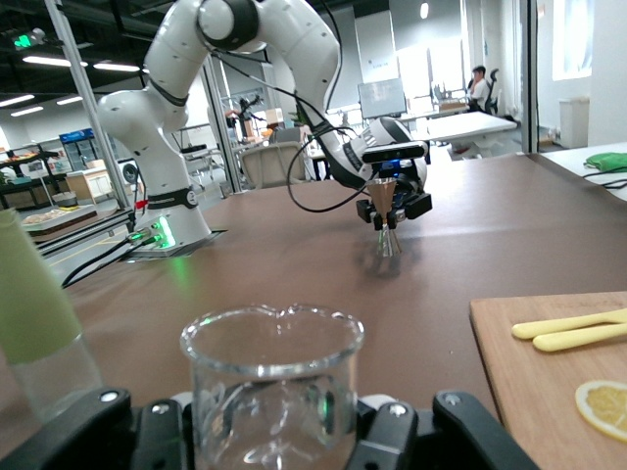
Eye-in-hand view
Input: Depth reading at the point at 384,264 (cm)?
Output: Around 66.3cm.
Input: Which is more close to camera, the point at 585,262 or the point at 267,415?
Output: That's the point at 267,415.
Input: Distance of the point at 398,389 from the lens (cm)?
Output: Estimated at 37.3cm.
